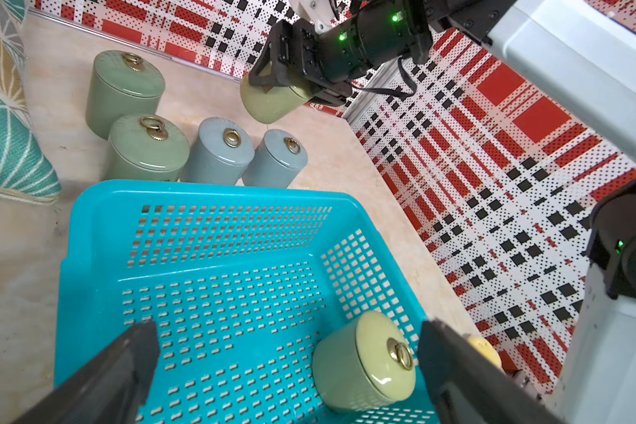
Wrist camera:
- Which is closer to the camera if you compare the turquoise basket and the green canister at x=365, y=376? Use a full sentence.
- Weighing the turquoise basket against the green canister at x=365, y=376 for camera distance, the nearer is the green canister.
- From the camera, how far is the grey-green tea canister at x=126, y=88? Use a full sentence.
- The grey-green tea canister at x=126, y=88 sits 33.6 cm from the camera.
- Along its longest axis, how long is the green canister at x=365, y=376? Use a full sentence.
- End to end, the green canister at x=365, y=376 spans about 11.2 cm.
- Estimate, in the real 3D scene, the distance from the green canister at x=365, y=376 to the turquoise basket at x=250, y=269. Use a full sentence.
- From the green canister at x=365, y=376 to the turquoise basket at x=250, y=269 it is 17.4 cm.
